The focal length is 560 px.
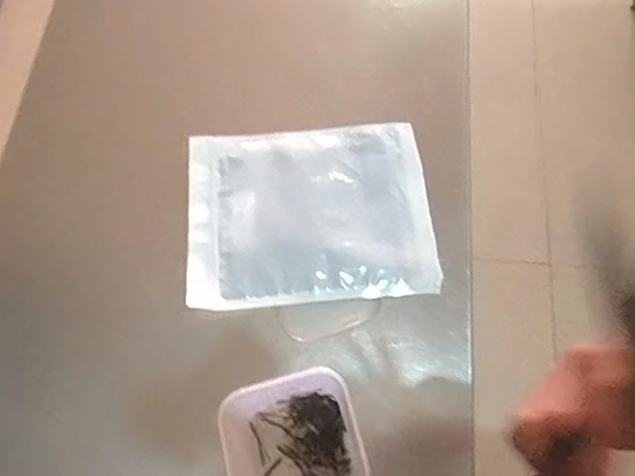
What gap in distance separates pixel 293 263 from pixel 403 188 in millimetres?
164

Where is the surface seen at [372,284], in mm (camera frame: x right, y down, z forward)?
(64, 53, 636)

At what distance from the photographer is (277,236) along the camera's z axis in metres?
0.643

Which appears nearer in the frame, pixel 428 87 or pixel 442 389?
pixel 442 389

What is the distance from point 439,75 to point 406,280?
31.8cm

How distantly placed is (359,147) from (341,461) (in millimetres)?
369

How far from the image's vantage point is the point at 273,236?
64.3cm

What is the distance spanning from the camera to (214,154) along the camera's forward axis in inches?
27.78

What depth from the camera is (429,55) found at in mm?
786

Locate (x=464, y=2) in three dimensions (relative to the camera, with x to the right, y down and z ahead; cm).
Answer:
(19.5, -31.1, 73.0)

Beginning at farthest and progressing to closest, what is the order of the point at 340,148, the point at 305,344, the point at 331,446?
1. the point at 340,148
2. the point at 305,344
3. the point at 331,446

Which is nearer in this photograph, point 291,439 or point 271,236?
point 291,439

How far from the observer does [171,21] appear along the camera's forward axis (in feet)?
3.286

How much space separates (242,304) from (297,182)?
160 mm

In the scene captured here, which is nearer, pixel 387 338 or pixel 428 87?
pixel 387 338

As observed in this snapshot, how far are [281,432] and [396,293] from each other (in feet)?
0.643

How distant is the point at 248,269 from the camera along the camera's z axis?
2.091 ft

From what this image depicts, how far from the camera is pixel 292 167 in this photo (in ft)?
2.258

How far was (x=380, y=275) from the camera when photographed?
639 mm

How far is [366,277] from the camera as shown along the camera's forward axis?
2.092ft

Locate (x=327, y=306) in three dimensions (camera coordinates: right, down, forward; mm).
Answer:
(12, 78, 631)

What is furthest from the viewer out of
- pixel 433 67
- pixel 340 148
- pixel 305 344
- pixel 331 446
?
pixel 433 67
